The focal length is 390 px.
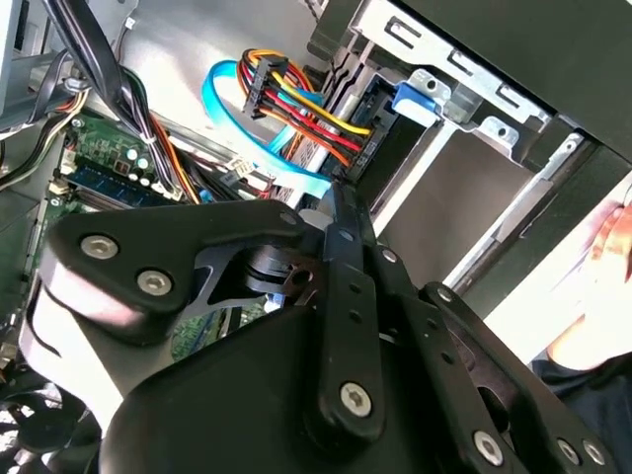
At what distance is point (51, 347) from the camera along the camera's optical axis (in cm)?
7.6

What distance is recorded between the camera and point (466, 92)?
14.9 centimetres

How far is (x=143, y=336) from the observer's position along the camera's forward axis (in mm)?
70

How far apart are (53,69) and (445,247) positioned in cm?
23.3

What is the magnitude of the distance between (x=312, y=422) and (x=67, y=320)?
4.7 cm

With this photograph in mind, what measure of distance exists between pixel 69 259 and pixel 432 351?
72 mm

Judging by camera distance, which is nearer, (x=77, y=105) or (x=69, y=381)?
(x=69, y=381)

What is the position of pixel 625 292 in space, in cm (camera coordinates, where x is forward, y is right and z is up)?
(35.9, 28.9, -5.4)

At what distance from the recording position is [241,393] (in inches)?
2.54

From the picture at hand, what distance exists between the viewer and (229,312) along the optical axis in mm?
326

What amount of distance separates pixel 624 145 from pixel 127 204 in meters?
0.29

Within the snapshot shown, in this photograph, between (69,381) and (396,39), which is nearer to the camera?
(69,381)

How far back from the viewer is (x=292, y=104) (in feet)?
0.49

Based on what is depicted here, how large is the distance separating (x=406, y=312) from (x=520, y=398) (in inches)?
1.29

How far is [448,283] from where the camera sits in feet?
0.59

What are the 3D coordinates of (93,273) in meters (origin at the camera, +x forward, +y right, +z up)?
(0.067, -0.039, -0.007)

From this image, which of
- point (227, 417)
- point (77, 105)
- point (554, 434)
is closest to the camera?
point (227, 417)

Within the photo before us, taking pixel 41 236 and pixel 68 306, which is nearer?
pixel 68 306

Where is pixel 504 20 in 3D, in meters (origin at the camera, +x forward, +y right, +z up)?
(0.123, 0.060, 0.068)

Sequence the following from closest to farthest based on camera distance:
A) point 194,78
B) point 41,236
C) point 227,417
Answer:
point 227,417, point 194,78, point 41,236

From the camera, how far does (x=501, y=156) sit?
0.21m

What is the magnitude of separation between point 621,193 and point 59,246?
0.43 meters

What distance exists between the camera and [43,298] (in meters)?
0.07
